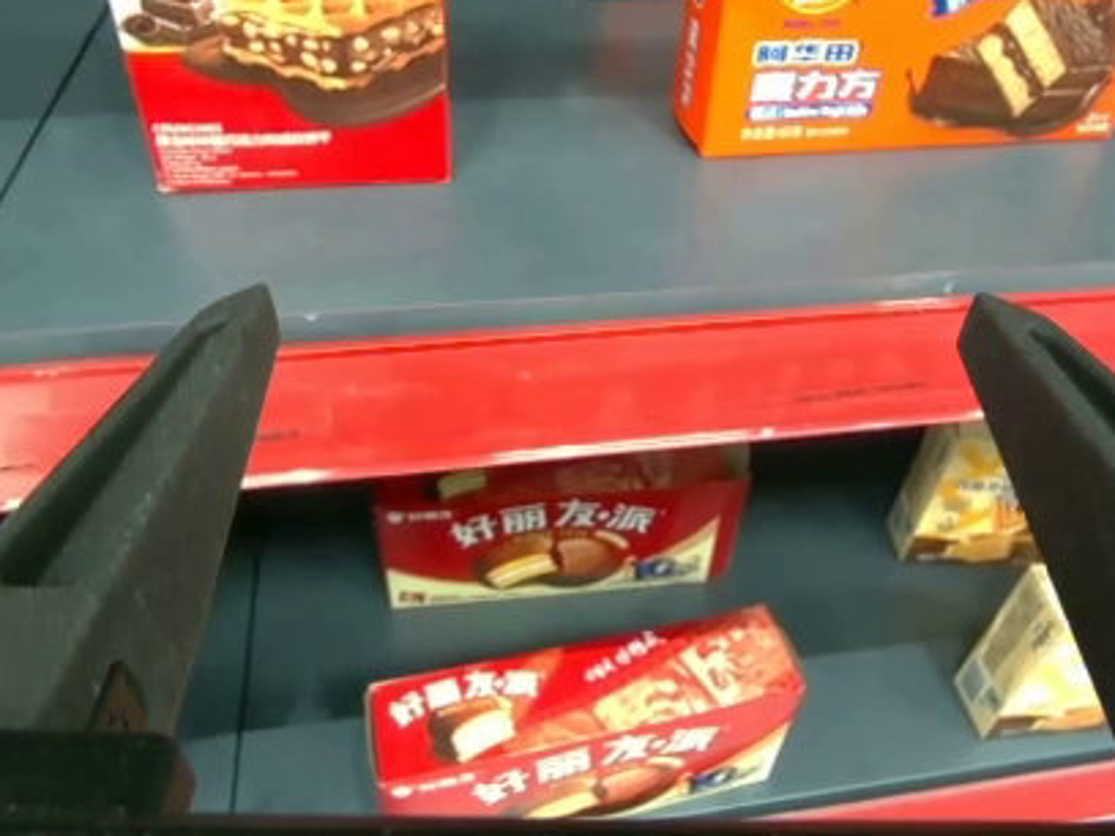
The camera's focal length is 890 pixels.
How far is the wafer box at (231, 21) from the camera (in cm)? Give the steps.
Real size ≈ 9.5 cm
Edges: (115, 23), (443, 18)
Size in pixels = √((443 − 115)² + (23 − 18)²) = 328 px
Depth = focal length × real size ÷ size in pixels = 890 × 9.5 ÷ 328 = 25.8 cm
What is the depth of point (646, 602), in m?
0.655
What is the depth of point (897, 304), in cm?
27.0
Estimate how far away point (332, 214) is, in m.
0.289
